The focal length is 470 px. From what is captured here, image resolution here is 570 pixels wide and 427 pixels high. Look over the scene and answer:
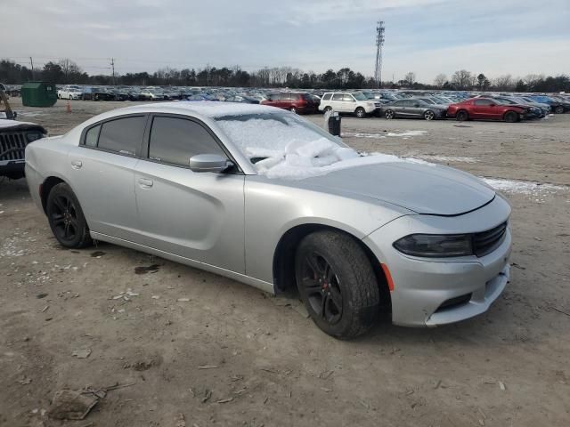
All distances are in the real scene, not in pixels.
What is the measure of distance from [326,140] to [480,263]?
178 cm

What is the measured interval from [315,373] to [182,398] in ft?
2.58

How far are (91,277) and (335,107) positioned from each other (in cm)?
2885

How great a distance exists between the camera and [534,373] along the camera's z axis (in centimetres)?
283

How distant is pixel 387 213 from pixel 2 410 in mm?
2399

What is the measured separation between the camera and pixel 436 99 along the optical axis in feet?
98.2

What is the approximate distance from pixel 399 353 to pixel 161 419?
1.52m

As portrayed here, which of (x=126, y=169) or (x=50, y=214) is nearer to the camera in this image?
(x=126, y=169)

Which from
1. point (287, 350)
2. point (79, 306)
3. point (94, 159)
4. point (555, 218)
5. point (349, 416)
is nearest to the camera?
point (349, 416)

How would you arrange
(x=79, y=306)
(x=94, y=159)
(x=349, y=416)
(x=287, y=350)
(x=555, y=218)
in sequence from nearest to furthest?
(x=349, y=416)
(x=287, y=350)
(x=79, y=306)
(x=94, y=159)
(x=555, y=218)

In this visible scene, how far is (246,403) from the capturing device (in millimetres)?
2562

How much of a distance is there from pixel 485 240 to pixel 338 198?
0.98 meters

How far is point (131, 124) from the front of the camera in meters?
4.31

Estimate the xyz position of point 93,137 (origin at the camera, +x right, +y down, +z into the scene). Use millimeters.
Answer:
(-1869, -745, 4602)

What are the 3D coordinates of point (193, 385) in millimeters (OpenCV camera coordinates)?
(-527, 995, 2715)

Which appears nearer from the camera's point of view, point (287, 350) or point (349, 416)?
point (349, 416)

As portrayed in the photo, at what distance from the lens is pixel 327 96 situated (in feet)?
106

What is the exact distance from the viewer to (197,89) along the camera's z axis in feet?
254

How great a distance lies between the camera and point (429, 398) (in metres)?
2.60

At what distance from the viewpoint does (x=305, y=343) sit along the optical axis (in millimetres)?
3143

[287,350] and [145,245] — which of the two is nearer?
[287,350]

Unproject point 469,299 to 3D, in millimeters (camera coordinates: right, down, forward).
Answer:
(1157, 538, 2943)

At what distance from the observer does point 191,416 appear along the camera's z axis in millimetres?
2465
